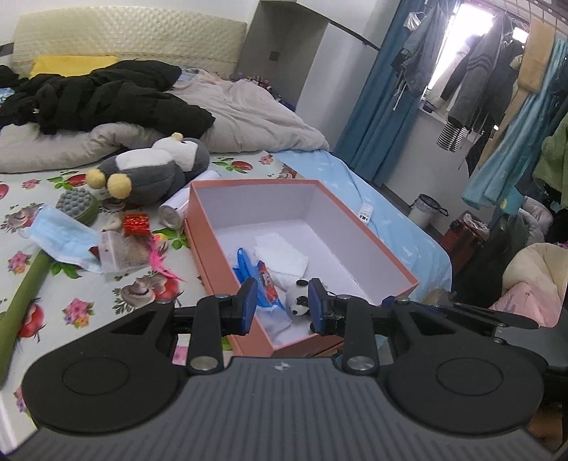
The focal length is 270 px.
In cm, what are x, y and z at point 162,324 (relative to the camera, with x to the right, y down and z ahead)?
(-4.0, 3.3, 7.6)

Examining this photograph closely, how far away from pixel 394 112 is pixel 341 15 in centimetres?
99.4

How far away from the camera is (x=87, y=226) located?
0.447 m

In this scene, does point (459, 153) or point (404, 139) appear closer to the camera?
point (459, 153)

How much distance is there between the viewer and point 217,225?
56.7 cm

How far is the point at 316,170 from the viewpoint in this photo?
98.0 centimetres

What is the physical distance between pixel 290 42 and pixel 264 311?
233.6 cm

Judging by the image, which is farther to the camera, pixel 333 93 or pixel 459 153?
pixel 333 93

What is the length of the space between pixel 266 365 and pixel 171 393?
2.4 cm

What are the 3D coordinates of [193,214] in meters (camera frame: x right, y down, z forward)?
(-0.164, -0.018, 0.468)

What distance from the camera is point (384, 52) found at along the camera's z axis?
6.666 feet

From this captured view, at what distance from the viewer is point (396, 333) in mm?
82

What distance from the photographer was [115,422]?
0.109 feet

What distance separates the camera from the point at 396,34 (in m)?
1.888

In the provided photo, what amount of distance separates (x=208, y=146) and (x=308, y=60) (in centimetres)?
157.7

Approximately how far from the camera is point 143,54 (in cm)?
142.7

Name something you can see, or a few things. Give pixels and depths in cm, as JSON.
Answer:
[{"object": "blue face mask", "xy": [60, 238], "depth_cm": 36.6}, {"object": "blue plastic bag", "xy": [248, 270], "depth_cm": 42.8}, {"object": "pink feather", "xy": [157, 261], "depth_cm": 45.1}, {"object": "grey penguin plush", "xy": [156, 170], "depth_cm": 50.1}, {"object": "small panda plush", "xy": [300, 299], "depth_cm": 41.7}, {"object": "folded white cloth", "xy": [284, 258], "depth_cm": 54.9}]

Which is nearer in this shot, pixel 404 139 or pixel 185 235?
pixel 185 235
